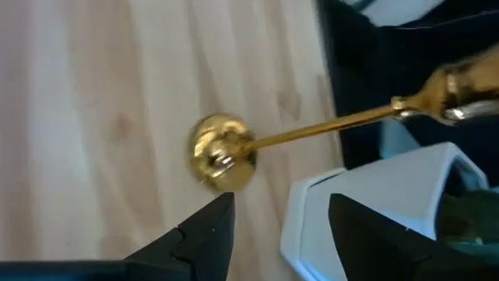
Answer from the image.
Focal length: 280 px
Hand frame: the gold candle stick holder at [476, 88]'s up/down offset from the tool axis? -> 4.5 centimetres up
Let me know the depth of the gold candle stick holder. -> approximately 9.6 centimetres
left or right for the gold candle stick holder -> right
